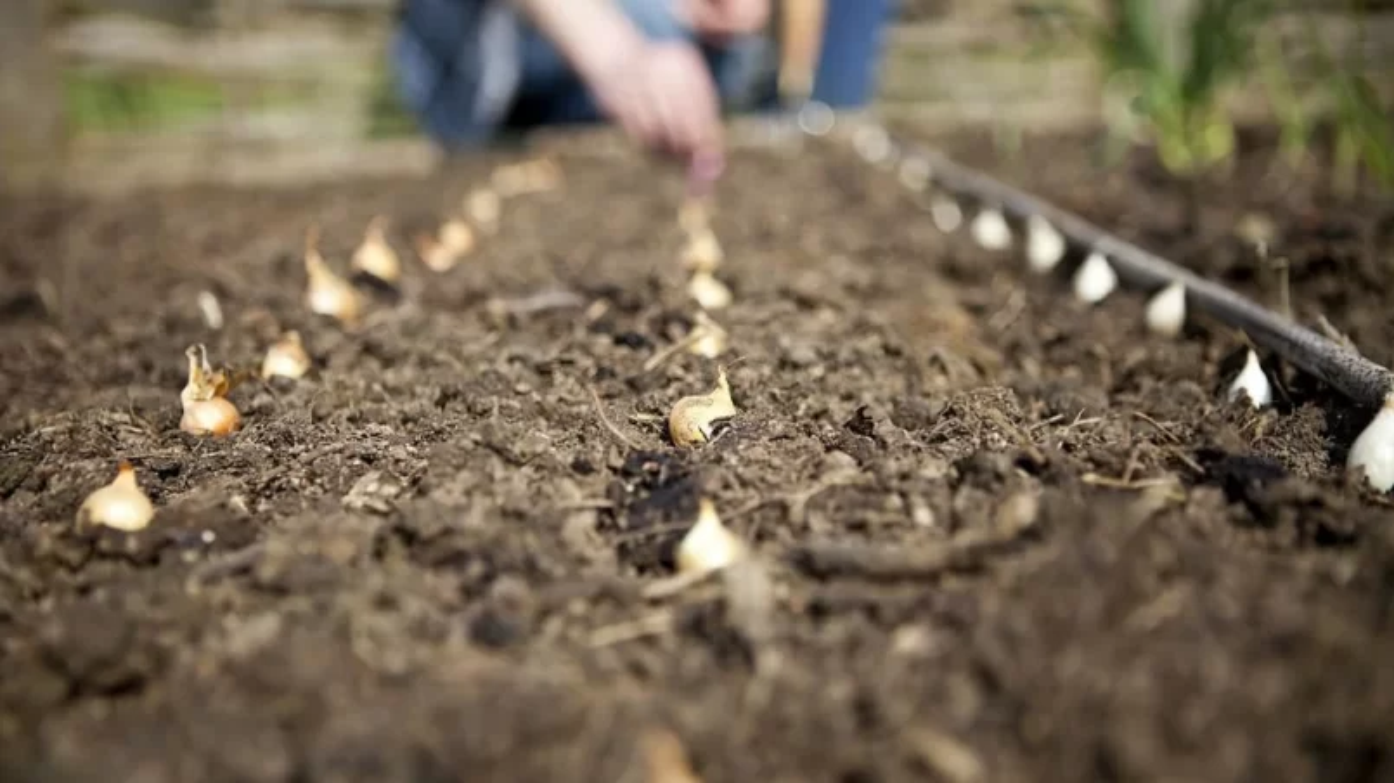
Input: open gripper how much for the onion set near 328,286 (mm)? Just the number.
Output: 17
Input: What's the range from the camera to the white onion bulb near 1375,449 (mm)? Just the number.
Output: 477
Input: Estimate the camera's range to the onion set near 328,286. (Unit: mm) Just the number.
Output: 612
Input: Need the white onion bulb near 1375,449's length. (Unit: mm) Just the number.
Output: 26
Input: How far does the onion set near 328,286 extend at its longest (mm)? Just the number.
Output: 37
